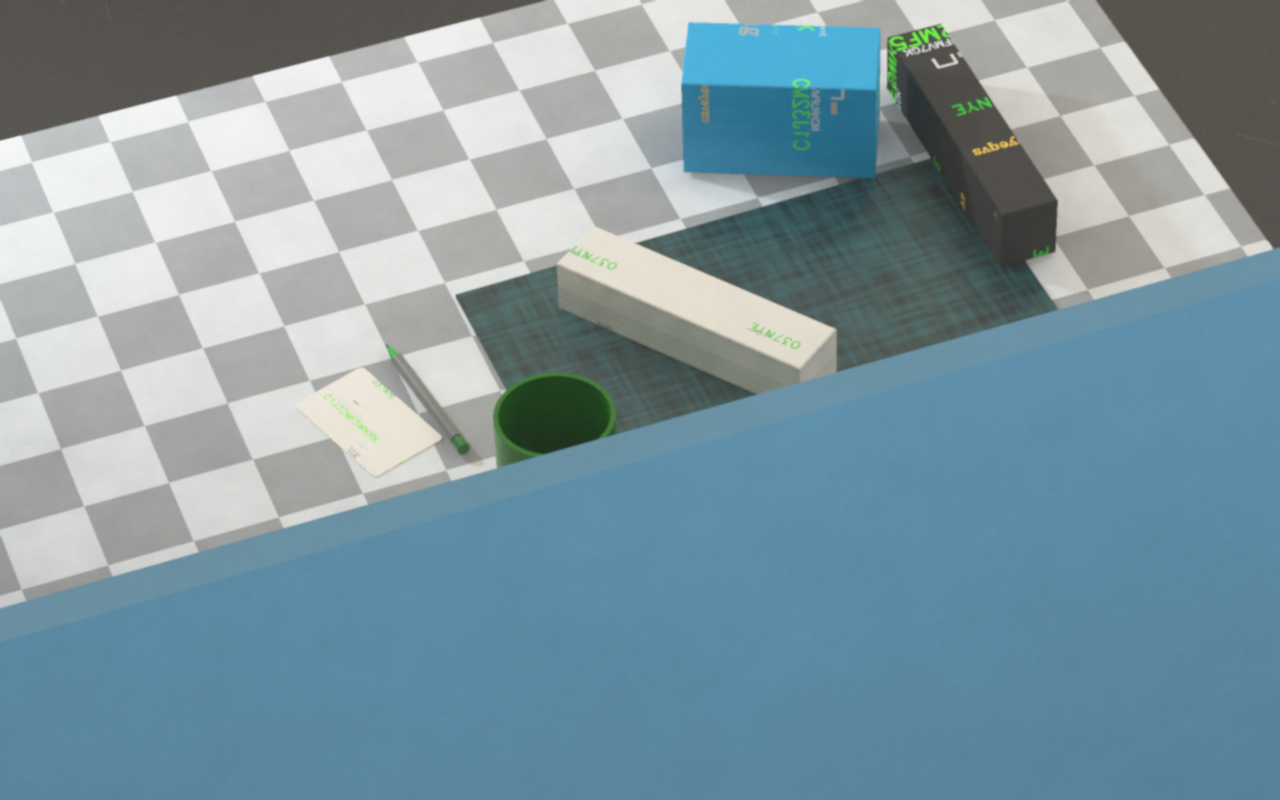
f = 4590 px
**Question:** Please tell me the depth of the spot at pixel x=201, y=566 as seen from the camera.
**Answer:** 6.7 feet

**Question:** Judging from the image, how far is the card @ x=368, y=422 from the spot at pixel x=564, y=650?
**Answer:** 2.5 feet

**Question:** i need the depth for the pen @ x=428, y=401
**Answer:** 9.5 feet

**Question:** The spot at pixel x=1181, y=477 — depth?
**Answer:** 7.3 feet

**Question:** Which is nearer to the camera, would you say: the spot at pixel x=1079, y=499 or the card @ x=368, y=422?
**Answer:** the spot at pixel x=1079, y=499

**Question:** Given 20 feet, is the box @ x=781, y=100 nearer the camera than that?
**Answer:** yep

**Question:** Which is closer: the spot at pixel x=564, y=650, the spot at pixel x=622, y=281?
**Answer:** the spot at pixel x=564, y=650

